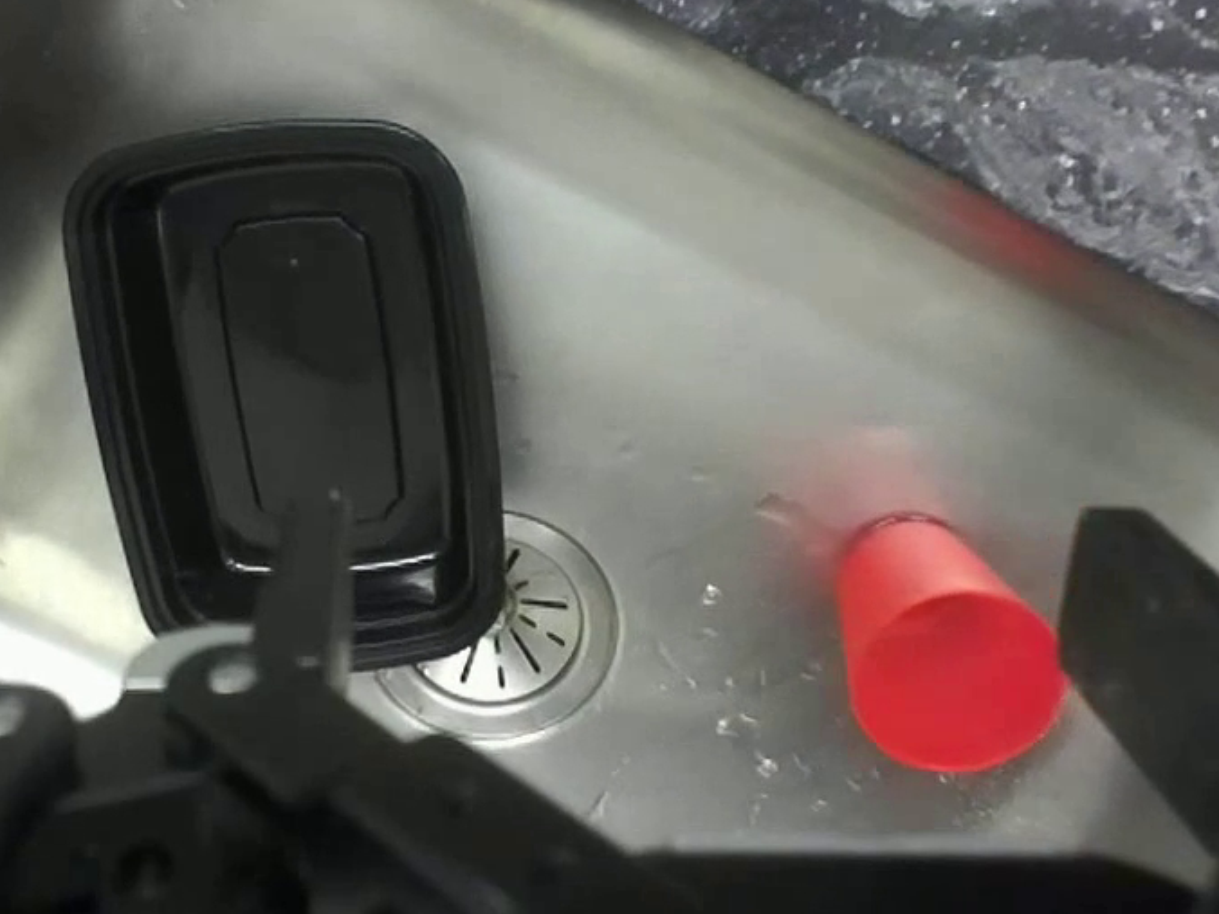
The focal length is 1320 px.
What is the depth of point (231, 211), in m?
0.53
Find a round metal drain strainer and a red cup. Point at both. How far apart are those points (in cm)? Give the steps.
Round metal drain strainer: at (493, 691), depth ≈ 60.6 cm
Red cup: at (956, 682), depth ≈ 49.0 cm
Difference in the image plane ≈ 17.2 cm
Depth difference = 60.6 − 49.0 = 11.6 cm
Distance = √(difference in the image plane² + depth difference²) = √(17.2² + 11.6²) = 20.7 cm
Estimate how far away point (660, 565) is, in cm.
57.7
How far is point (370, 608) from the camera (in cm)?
55.7
